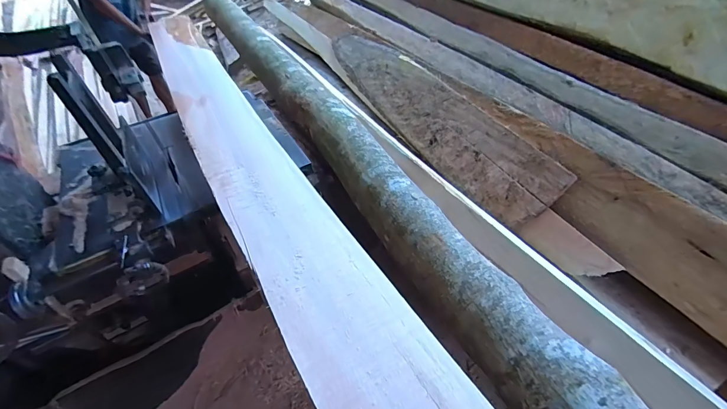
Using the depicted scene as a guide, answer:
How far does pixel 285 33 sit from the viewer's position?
90.17 inches

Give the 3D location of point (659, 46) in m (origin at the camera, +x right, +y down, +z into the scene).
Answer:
(0.882, -0.471, 1.013)

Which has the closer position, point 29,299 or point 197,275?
point 29,299

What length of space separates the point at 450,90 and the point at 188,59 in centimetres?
129.7

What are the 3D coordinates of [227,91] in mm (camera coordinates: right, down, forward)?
(-576, -476, 1436)

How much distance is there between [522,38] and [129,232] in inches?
62.17

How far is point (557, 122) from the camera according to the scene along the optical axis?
113.9 centimetres

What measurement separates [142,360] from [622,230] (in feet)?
5.423

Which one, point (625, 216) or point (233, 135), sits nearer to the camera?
point (625, 216)

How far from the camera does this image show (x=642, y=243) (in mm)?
839

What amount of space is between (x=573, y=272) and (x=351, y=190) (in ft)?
2.172

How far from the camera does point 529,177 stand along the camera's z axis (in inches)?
39.36

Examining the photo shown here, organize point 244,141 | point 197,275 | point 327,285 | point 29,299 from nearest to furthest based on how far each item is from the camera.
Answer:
point 327,285 < point 29,299 < point 244,141 < point 197,275

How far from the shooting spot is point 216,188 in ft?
3.264

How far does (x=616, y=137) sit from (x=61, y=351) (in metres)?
2.054

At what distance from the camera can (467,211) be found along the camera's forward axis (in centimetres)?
97.1

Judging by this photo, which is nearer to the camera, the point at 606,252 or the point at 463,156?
the point at 606,252

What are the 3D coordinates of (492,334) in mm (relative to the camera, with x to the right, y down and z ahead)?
(265, 269, 700)

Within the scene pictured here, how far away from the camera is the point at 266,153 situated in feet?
3.635

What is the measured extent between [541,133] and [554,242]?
0.338 m

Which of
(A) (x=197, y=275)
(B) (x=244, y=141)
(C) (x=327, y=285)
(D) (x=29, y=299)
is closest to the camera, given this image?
(C) (x=327, y=285)

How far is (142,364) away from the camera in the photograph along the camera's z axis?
1296 millimetres

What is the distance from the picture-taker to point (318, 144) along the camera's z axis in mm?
1235
